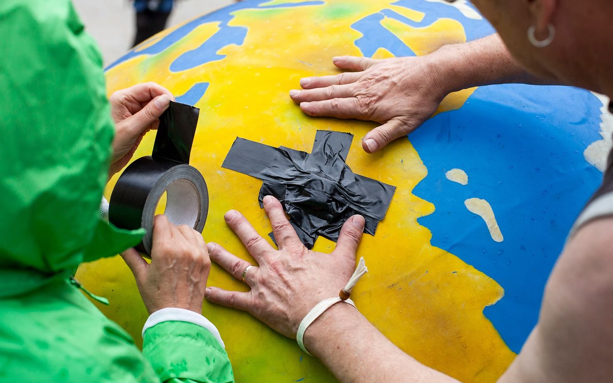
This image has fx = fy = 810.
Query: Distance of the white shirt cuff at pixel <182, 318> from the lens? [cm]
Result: The camera is 94.7 centimeters from the white shirt cuff at pixel <182, 318>.
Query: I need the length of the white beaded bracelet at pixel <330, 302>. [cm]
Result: Estimated 12.8 centimeters.
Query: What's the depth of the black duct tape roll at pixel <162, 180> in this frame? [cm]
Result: It's 96.8 centimeters away.
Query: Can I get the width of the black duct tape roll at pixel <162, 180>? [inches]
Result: That'd be about 4.2 inches.
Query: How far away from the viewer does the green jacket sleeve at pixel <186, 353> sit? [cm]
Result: Close to 91.4 centimeters.
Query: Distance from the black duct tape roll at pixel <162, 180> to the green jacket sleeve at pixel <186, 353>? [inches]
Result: I'd say 8.1 inches.
